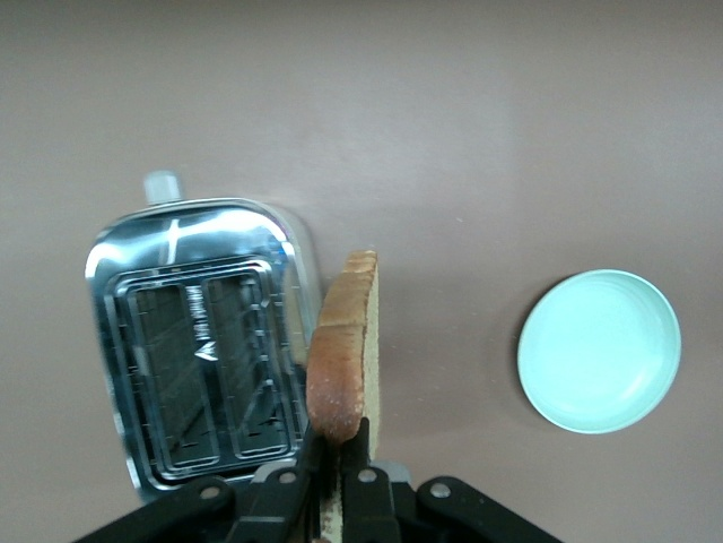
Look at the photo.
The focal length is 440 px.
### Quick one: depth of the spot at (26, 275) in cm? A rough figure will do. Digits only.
48

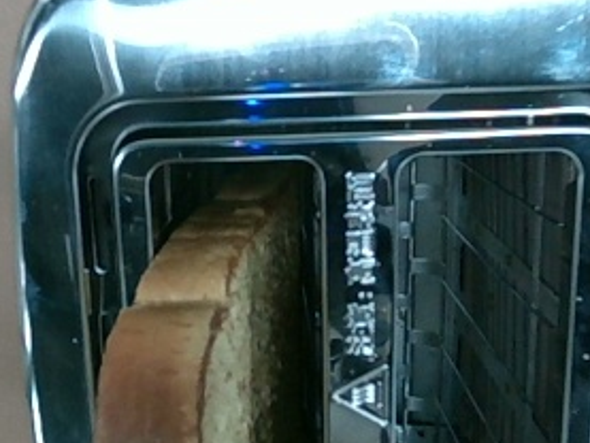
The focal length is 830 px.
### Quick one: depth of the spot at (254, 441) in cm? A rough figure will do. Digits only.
19

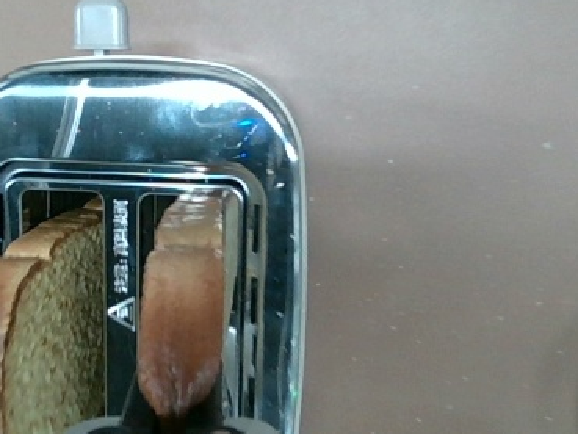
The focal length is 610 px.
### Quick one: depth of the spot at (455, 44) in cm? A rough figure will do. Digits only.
42

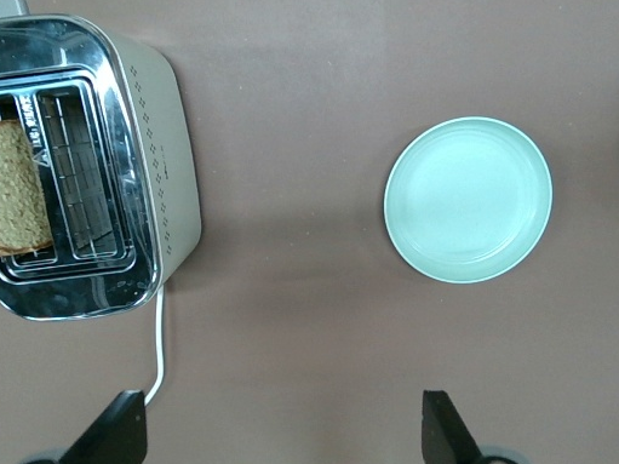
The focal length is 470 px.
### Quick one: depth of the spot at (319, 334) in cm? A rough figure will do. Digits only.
61

